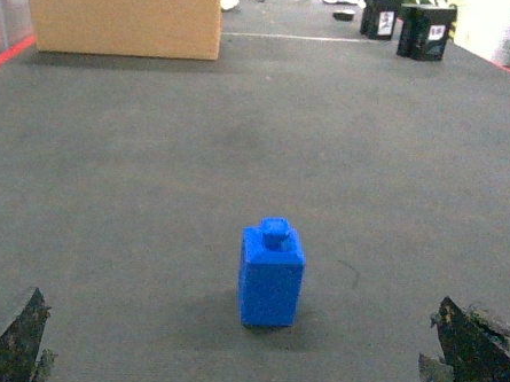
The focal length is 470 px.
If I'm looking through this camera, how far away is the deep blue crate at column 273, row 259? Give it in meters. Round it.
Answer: Roughly 0.36 meters from the viewpoint.
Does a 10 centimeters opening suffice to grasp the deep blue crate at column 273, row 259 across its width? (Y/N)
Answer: Y
